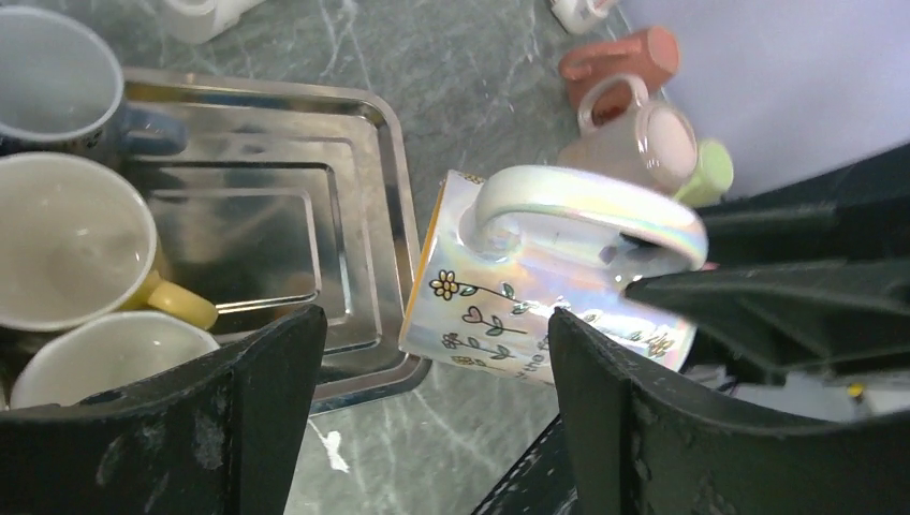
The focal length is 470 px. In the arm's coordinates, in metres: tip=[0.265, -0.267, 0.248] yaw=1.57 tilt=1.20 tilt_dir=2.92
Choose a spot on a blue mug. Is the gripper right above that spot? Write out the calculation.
Blue mug: at (42, 90)
Spot straight below the gripper: (294, 350)
Offset right in the picture ≈ -0.157 m
Offset up in the picture ≈ 0.131 m
Picture right, in the arm's axes = (cos(yaw), sin(yaw)) = (cos(1.57), sin(1.57)) = (0.001, 1.000)
Picture up, in the arm's axes = (-sin(yaw), cos(yaw)) = (-1.000, 0.001)
Move = offset right × picture right + offset up × picture up = -0.157 × (0.001, 1.000) + 0.131 × (-1.000, 0.001) = (-0.131, -0.157) m
New position = tip + move = (0.265, -0.267) + (-0.131, -0.157) = (0.134, -0.424) m
Length of the move = √((-0.131)² + (-0.157)²) = 0.204 m
Lined up (within 0.02 m)? 0.204 ≥ 0.02, so no
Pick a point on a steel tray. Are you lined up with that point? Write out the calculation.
Steel tray: at (279, 199)
Spot straight below the gripper: (294, 350)
Offset right in the picture ≈ -0.022 m
Offset up in the picture ≈ 0.115 m
Picture right, in the arm's axes = (cos(yaw), sin(yaw)) = (cos(1.57), sin(1.57)) = (0.001, 1.000)
Picture up, in the arm's axes = (-sin(yaw), cos(yaw)) = (-1.000, 0.001)
Move = offset right × picture right + offset up × picture up = -0.022 × (0.001, 1.000) + 0.115 × (-1.000, 0.001) = (-0.115, -0.022) m
New position = tip + move = (0.265, -0.267) + (-0.115, -0.022) = (0.150, -0.289) m
Length of the move = √((-0.115)² + (-0.022)²) = 0.117 m
Lined up (within 0.02 m)? 0.117 ≥ 0.02, so no
